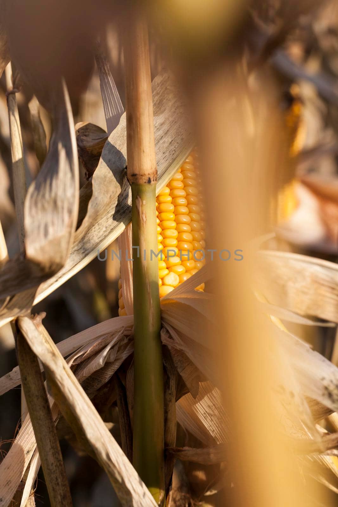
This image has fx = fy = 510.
Would a ruler show the corn cob at (179, 230) as wider than 0.02 m? (Y/N)
Answer:
Y
Range to the corn cob at (179, 230) in metres? Roughly is fine.
Answer:
0.42
Estimate the camera's range to the brown withered leaf at (200, 454). [metres] Roughly is fine.
Answer:
0.36
